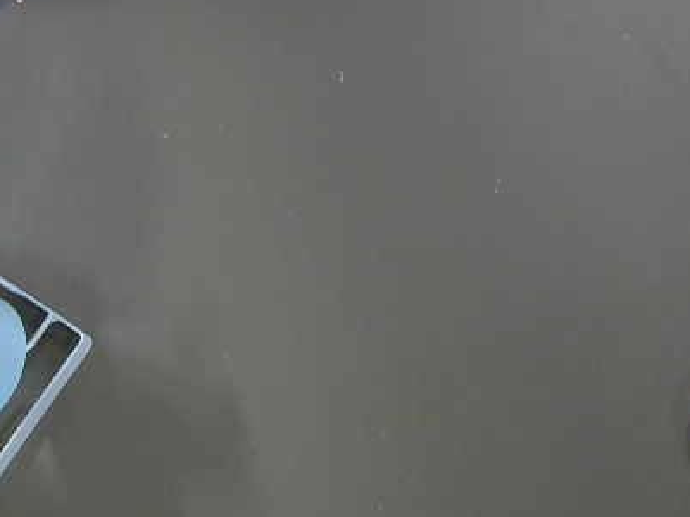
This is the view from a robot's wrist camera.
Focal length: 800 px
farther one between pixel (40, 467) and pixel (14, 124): Pixel (14, 124)
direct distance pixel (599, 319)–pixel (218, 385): 219 mm
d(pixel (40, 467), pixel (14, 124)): 224 mm
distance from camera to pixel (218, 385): 457 mm
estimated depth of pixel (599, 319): 453 mm
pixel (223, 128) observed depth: 511 mm
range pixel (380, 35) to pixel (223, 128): 118 mm
